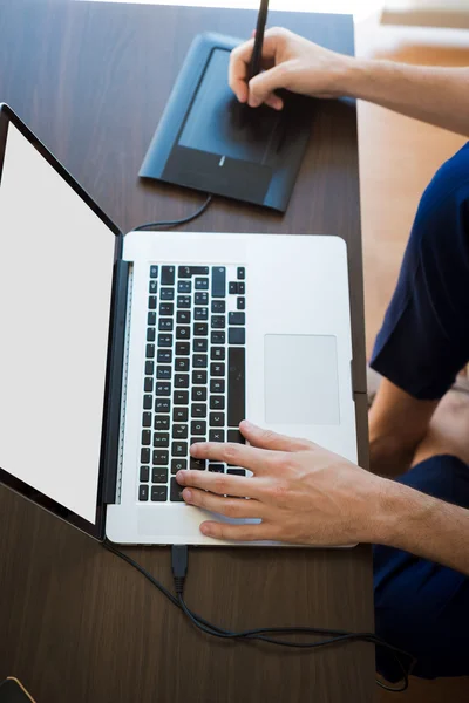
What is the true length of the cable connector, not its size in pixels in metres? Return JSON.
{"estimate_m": 0.05}

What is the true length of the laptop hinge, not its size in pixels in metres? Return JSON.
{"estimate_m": 0.27}

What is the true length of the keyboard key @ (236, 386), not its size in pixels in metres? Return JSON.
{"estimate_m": 0.09}

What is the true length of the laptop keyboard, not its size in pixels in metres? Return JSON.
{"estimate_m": 0.27}

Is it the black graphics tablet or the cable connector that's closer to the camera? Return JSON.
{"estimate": "cable connector"}

